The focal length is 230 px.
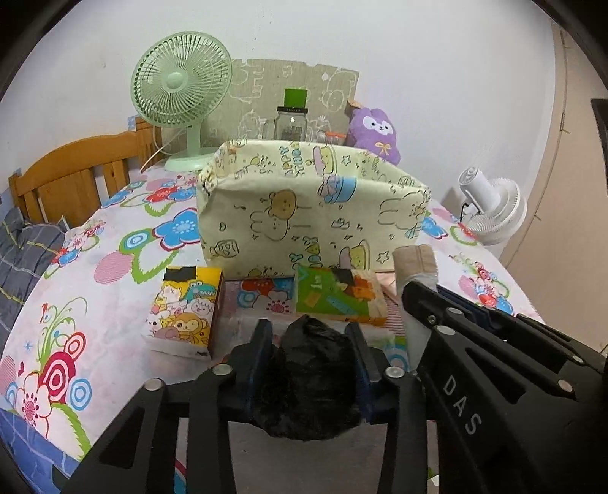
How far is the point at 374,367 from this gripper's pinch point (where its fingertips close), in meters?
0.058

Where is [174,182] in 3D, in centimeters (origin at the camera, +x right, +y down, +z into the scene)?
(-25.9, -16.2, 38.7)

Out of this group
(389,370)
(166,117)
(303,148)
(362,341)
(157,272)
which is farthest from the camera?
(166,117)

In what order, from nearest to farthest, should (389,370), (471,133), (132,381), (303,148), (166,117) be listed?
(389,370)
(132,381)
(303,148)
(166,117)
(471,133)

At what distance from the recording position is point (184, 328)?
136mm

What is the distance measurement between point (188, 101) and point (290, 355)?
18.71 inches

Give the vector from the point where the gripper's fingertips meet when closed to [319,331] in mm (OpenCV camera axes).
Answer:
(6, -6, -30)

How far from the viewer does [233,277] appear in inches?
7.91

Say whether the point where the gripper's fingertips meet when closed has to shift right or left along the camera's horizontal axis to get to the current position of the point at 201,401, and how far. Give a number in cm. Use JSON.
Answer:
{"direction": "left", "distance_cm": 3.2}

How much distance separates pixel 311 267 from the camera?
208 millimetres

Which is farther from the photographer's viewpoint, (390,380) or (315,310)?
(315,310)

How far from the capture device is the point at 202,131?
0.542 m

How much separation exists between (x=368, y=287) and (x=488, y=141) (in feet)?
3.174

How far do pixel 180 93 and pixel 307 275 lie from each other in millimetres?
422

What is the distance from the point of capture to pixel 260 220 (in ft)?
0.552

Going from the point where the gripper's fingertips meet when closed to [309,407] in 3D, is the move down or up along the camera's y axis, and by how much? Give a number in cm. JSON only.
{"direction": "down", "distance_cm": 2.3}

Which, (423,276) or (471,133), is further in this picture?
(471,133)

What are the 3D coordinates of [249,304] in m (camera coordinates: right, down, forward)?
(-0.047, 0.033, 0.190)

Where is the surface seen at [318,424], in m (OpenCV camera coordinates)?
(0.005, 0.066, 0.081)

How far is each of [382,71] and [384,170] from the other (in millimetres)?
534

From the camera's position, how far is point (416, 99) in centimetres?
54.2

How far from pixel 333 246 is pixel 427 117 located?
0.718 m

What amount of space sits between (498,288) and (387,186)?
0.241m

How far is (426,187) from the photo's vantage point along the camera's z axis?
0.186 m

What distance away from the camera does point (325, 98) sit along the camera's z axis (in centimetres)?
53.7

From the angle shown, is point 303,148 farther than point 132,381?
Yes

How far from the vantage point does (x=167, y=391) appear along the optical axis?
0.209 feet
